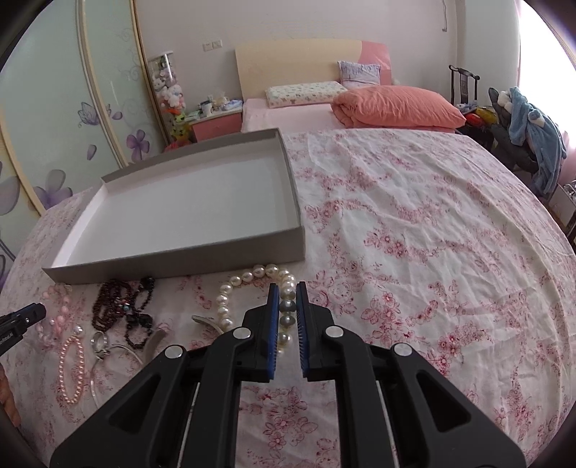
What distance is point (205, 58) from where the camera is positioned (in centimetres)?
145.9

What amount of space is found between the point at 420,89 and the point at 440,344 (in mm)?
1389

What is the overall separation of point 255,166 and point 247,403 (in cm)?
25.1

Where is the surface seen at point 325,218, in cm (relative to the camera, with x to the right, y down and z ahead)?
(3.4, -1.3, 19.6)

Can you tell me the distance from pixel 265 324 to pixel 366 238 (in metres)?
0.125

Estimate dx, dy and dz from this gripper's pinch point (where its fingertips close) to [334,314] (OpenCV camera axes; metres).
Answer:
(0.030, 0.016, 0.006)

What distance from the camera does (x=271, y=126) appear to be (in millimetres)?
1212

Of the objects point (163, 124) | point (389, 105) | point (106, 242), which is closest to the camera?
point (106, 242)

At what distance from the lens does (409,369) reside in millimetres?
50

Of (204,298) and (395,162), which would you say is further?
(395,162)

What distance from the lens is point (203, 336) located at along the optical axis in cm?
13.1

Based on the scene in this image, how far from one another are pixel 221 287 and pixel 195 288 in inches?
0.91

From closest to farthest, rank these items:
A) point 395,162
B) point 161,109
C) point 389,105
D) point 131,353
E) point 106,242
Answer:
1. point 131,353
2. point 106,242
3. point 395,162
4. point 389,105
5. point 161,109

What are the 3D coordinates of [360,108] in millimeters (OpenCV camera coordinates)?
(340, -581, 875)

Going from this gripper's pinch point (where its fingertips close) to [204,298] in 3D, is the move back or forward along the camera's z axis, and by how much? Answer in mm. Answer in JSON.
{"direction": "forward", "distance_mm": 23}

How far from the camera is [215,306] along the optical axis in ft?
0.480

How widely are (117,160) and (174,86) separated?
86.8 centimetres

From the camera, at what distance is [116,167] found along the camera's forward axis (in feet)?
3.847

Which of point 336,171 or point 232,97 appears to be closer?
point 336,171

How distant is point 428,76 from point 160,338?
299.3 cm

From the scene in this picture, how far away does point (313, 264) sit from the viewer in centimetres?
16.5

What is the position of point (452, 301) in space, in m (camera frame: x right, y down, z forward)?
(0.121, 0.050, 0.124)

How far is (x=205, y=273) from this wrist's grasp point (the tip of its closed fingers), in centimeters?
7.5

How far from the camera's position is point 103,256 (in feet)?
0.629

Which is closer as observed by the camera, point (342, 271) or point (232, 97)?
point (342, 271)

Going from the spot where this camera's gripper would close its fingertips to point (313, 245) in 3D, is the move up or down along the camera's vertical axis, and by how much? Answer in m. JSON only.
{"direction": "up", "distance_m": 0.027}

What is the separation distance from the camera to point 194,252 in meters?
0.143
